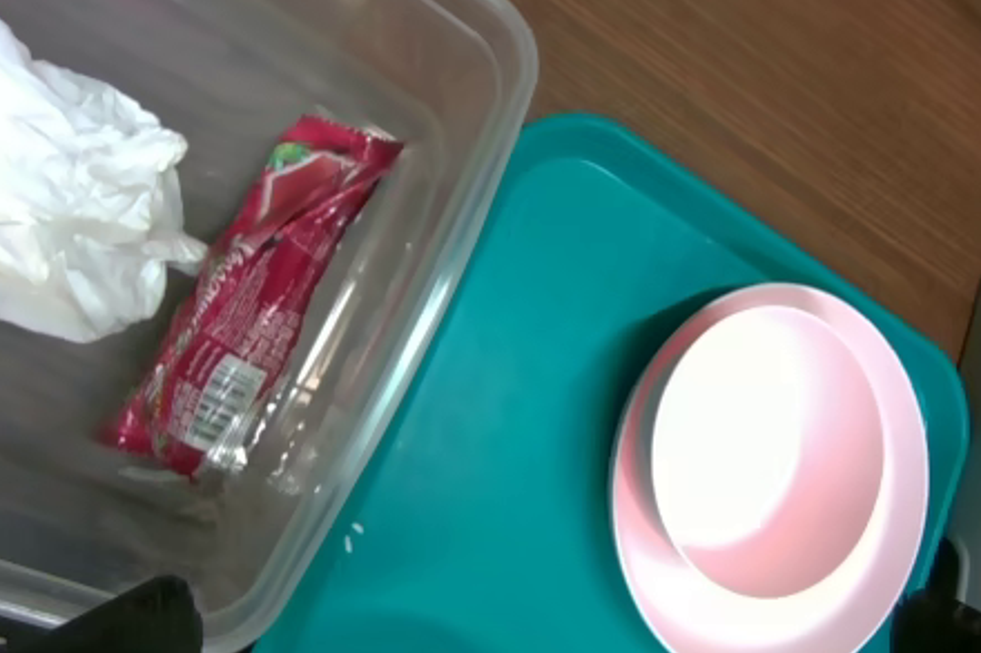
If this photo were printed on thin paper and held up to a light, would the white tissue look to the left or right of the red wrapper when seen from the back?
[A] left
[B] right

[B]

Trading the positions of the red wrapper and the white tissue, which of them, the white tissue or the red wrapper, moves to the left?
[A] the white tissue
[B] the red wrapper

[B]

